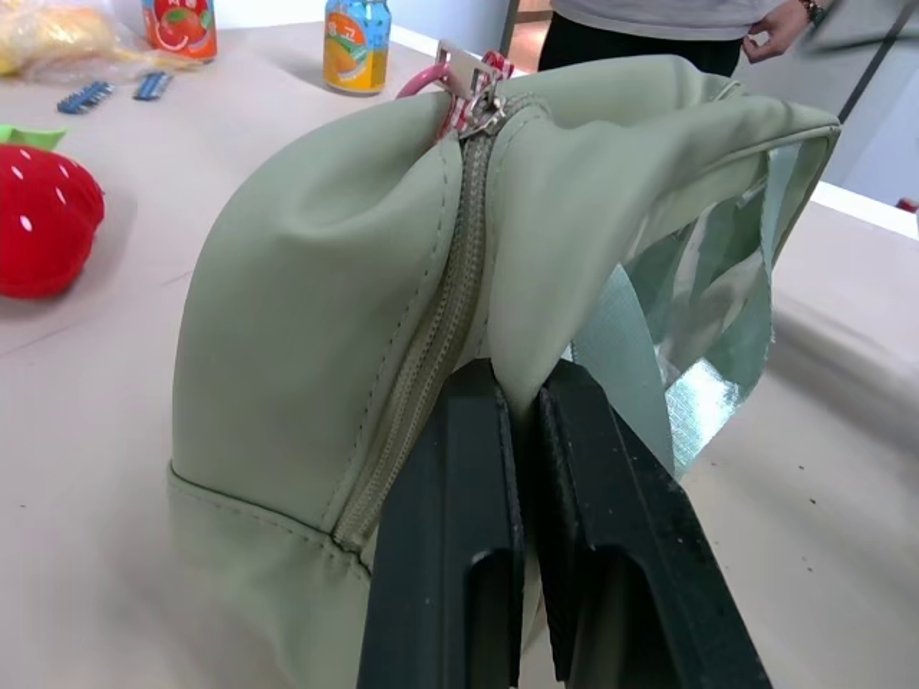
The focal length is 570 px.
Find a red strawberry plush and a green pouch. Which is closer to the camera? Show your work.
Red strawberry plush: pixel (52, 207), depth ≈ 25.9 cm
Green pouch: pixel (610, 226), depth ≈ 8.6 cm
Comparison: 8.6 < 25.9
Closer to the camera: green pouch
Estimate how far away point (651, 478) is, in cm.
6.5
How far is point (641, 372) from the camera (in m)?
0.102
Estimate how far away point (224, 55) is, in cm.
59.7
